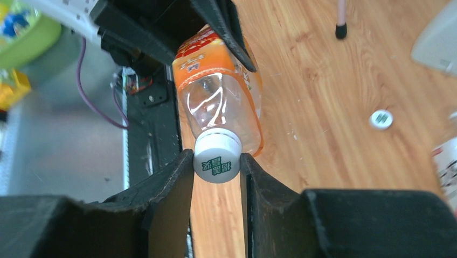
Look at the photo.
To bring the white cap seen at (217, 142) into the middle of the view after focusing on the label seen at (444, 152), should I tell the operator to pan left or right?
left

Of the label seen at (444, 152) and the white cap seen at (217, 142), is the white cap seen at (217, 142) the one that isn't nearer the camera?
no

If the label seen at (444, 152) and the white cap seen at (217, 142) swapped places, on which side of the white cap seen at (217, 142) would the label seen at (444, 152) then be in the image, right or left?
left

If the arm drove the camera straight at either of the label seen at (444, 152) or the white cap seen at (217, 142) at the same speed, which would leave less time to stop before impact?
the white cap

